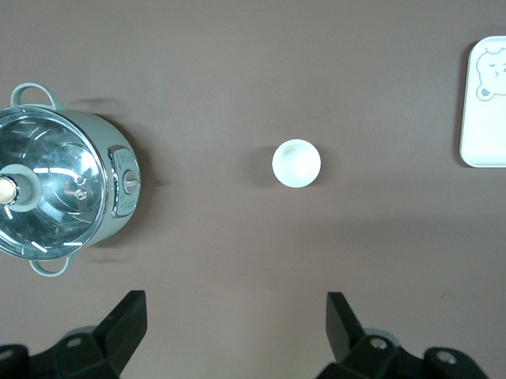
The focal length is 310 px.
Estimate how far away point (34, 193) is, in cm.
44.4
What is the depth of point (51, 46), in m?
0.571
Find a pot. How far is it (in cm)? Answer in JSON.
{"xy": [71, 174], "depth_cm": 50.5}
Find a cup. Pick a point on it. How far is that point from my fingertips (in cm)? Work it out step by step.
Where the fingertips would meet: at (236, 308), depth: about 16.4 cm
Cup: at (296, 159), depth: about 52.3 cm
Ahead = object depth - fingertip depth = 52.3 - 16.4 = 35.9 cm
Right of the fingertips: about 7.9 cm
Down from the fingertips: about -11.9 cm
Straight-line distance = sqrt(ahead^2 + right^2 + down^2) = sqrt(35.9^2 + 7.9^2 + (-11.9)^2) = 38.6 cm
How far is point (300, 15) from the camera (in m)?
0.537
